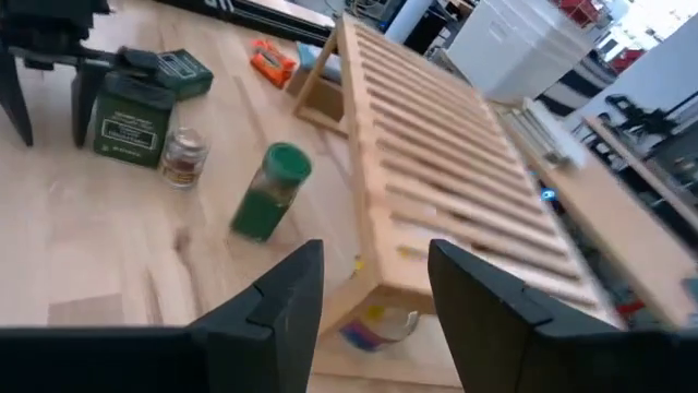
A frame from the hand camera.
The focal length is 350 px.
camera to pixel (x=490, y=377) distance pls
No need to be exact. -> 7 centimetres.
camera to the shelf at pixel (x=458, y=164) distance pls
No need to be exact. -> 36 centimetres.
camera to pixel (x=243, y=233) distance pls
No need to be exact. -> 36 centimetres.
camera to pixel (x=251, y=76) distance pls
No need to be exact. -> 57 centimetres.
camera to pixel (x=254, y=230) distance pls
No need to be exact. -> 36 centimetres.
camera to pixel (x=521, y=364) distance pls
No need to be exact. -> 6 centimetres.
